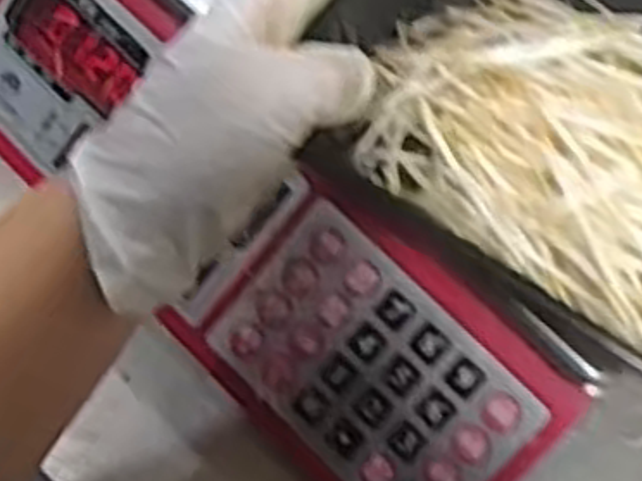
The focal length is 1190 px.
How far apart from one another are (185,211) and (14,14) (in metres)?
0.198

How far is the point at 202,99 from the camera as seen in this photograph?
13.51 inches

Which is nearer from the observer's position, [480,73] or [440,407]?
[480,73]

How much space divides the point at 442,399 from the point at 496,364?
0.97 inches

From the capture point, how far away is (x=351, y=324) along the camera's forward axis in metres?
0.465

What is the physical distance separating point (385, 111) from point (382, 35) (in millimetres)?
27

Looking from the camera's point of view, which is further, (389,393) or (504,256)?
(389,393)

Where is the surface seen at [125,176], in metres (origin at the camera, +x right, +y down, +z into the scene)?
(-0.057, -0.019, 0.349)

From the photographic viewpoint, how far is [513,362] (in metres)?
0.448

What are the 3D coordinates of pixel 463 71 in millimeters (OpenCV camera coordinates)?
(49, -58, 407)

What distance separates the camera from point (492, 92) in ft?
1.319

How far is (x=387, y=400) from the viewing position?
464 millimetres

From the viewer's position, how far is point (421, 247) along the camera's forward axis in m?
0.454

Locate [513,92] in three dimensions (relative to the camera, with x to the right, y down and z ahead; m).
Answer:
(0.065, -0.050, 0.400)

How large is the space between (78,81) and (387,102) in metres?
0.157

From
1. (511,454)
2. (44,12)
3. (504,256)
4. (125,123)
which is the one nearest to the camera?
(125,123)

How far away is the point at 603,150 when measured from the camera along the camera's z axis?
389 mm

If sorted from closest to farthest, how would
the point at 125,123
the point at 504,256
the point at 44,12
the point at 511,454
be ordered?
1. the point at 125,123
2. the point at 504,256
3. the point at 511,454
4. the point at 44,12

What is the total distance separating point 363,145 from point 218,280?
0.099 meters

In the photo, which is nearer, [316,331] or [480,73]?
[480,73]

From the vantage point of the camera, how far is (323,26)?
37.9cm

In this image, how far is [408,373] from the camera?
0.460 m

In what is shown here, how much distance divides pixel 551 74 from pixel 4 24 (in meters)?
0.243
